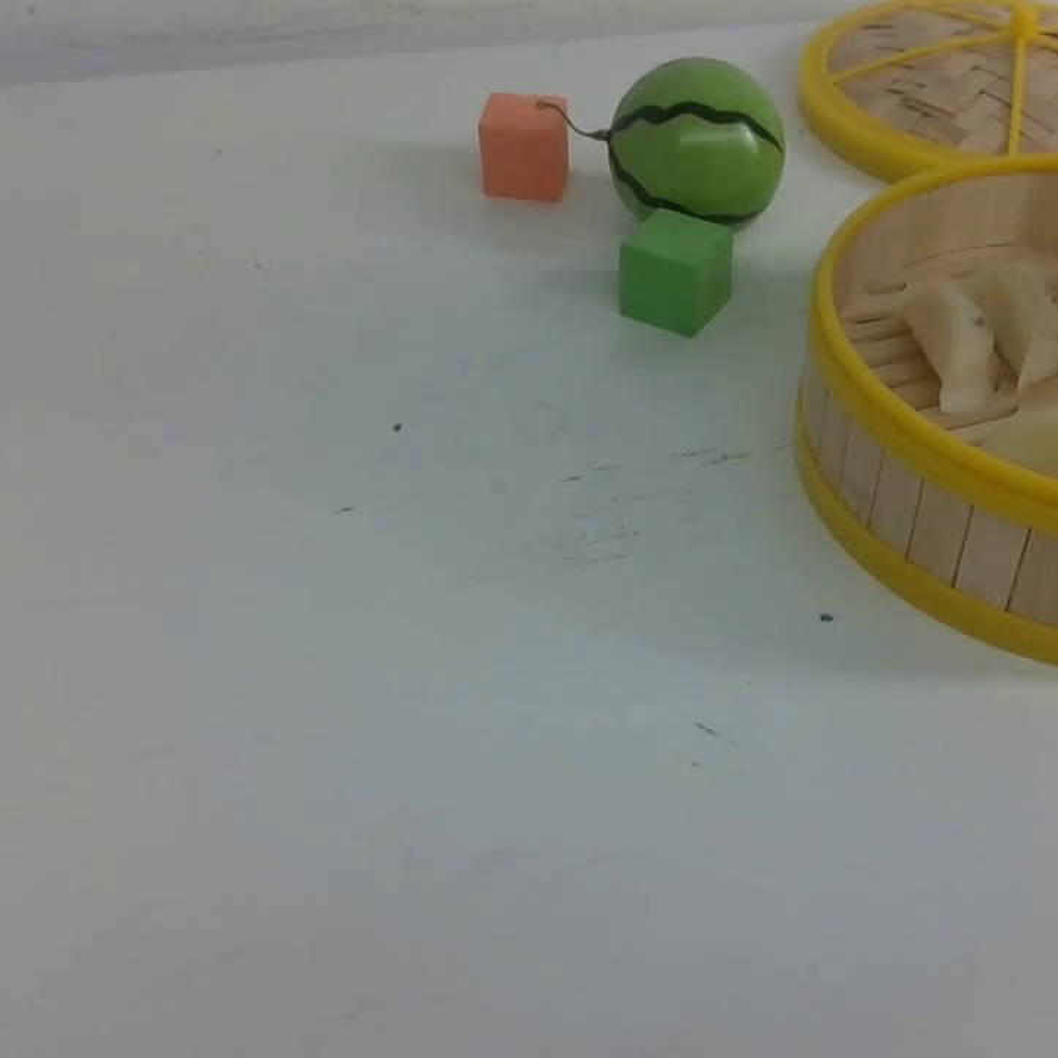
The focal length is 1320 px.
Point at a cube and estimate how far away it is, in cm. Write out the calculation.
Location: (676, 252)
Endpoints: (659, 327), (691, 217)
Size in pixels = √((691 - 659)² + (327 - 217)²) = 115 px
Physical size ≈ 4.6 cm
Distance from the camera = focal length × physical size / size in pixels = 1320 × 4.6 / 115 = 52.8 cm
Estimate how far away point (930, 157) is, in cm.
61.4
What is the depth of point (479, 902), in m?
0.346
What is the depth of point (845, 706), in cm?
40.1
